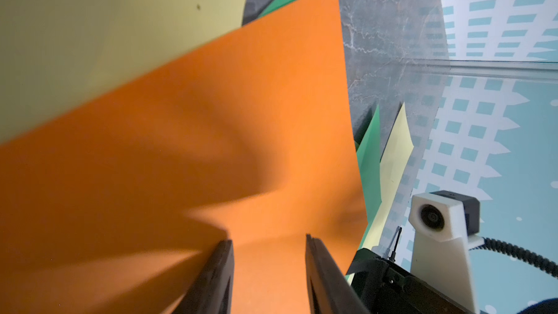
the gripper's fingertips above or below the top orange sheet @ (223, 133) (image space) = below
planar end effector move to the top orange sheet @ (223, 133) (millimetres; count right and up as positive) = [-16, 54]
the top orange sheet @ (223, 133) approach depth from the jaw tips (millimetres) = 8
